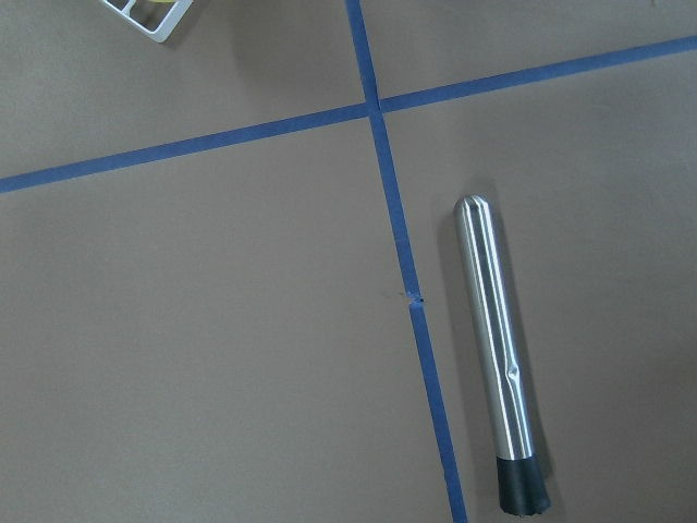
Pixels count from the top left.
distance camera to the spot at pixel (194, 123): 13.9 in
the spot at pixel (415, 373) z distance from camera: 13.9 in
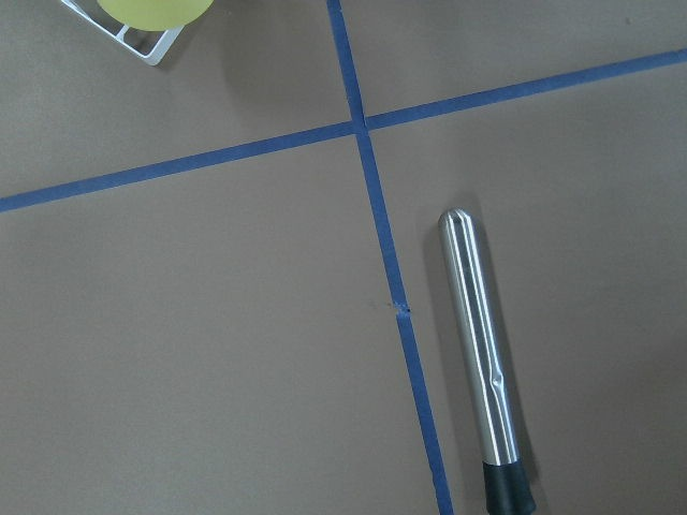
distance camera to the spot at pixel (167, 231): 14.2 in
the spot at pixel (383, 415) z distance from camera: 14.1 in
